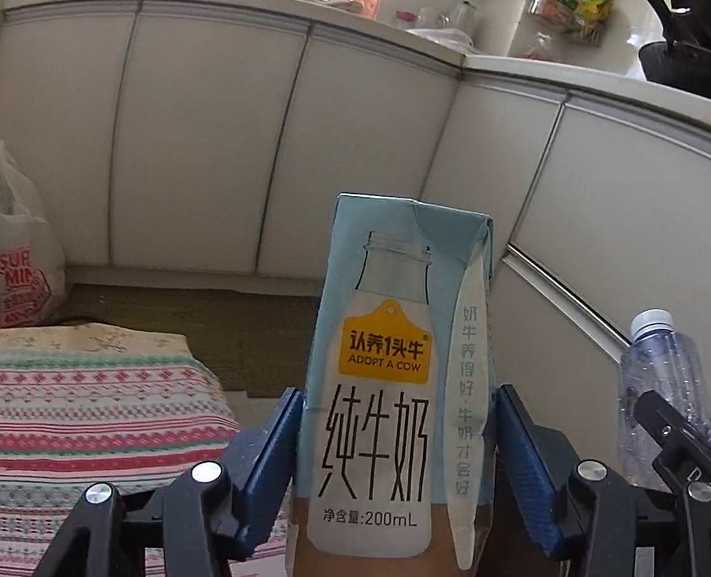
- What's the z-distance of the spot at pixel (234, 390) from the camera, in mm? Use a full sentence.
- From the lens, the spot at pixel (234, 390) is about 758 mm away.
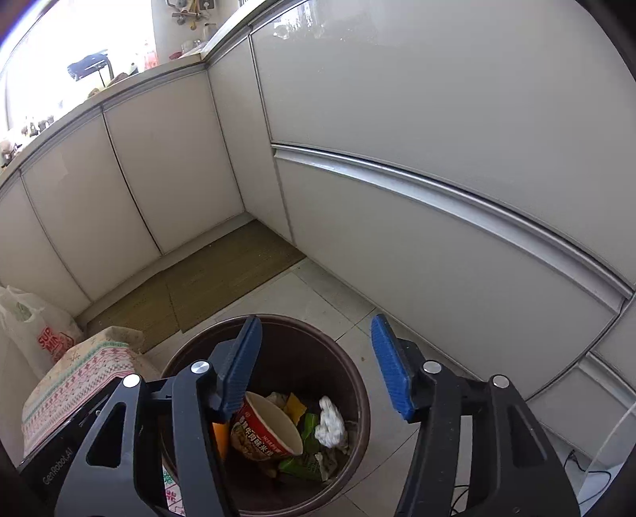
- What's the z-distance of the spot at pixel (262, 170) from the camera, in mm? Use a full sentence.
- From the lens, the spot at pixel (262, 170) is about 660 mm away.
